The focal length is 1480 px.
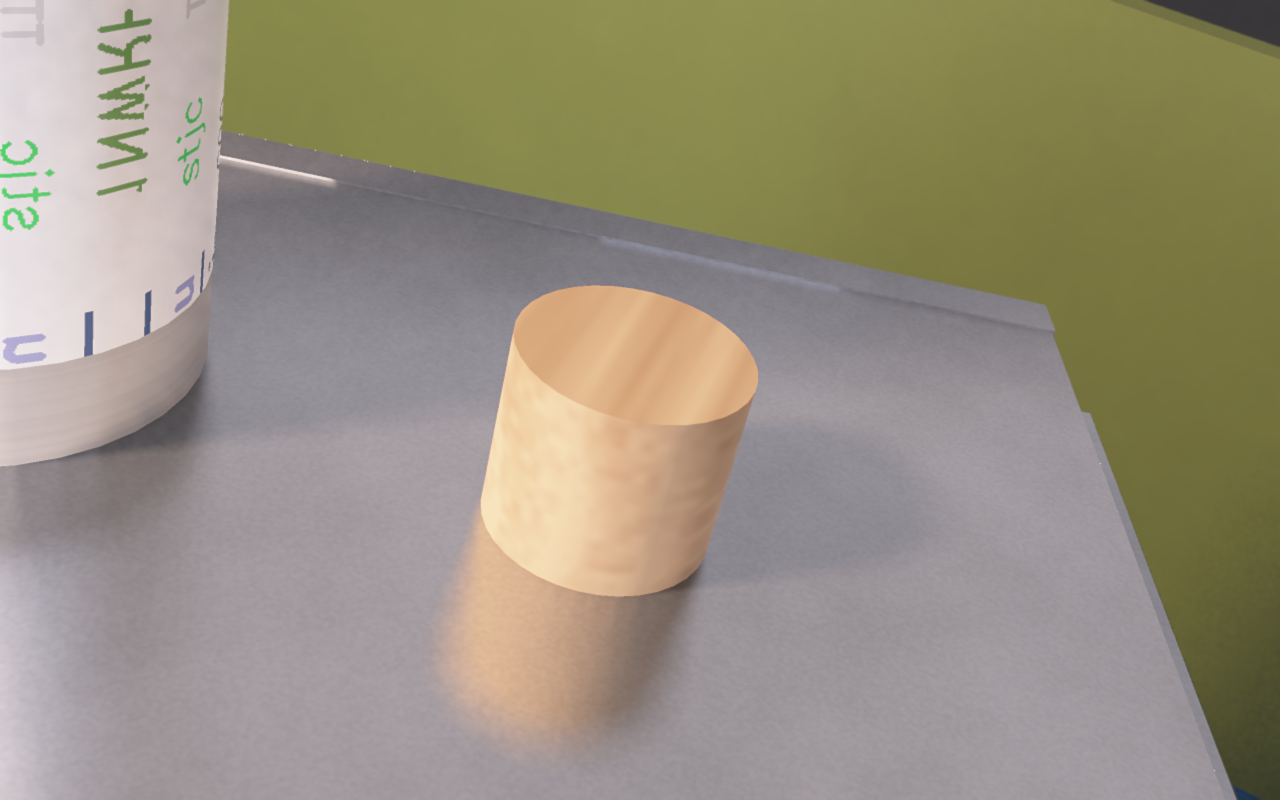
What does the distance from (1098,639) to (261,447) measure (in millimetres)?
119

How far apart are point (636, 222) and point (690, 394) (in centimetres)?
10.3

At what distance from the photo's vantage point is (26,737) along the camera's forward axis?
0.155 m

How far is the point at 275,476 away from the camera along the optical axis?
198mm

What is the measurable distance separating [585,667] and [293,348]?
75 mm

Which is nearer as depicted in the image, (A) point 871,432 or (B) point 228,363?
(B) point 228,363

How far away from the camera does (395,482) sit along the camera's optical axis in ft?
0.665

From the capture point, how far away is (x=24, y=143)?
166 mm

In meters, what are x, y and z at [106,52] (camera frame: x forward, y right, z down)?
(0.166, -0.060, -0.039)

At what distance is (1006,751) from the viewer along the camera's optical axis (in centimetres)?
18.4

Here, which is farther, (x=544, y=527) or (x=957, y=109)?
(x=957, y=109)

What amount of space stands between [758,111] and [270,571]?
0.623m

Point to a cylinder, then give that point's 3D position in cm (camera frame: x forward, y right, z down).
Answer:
(615, 438), at (17.9, -0.3, 0.5)

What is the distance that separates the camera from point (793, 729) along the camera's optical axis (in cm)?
18.0

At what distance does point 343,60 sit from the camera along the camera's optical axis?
0.879 metres

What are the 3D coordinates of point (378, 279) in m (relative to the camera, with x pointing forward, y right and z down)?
(0.246, -0.043, -0.020)

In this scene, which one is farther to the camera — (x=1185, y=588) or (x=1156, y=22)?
(x=1185, y=588)

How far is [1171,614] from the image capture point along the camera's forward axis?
0.787 m
